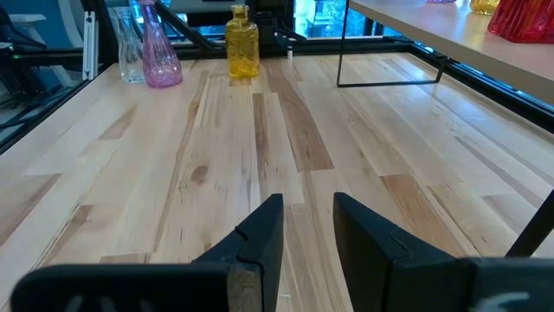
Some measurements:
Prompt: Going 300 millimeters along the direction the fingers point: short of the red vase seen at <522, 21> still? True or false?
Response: false

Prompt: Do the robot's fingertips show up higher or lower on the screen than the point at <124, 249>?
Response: higher

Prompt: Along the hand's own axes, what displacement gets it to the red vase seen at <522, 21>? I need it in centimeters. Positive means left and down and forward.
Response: (-17.2, -7.8, 14.0)

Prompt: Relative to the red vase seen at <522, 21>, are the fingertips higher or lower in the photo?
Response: lower

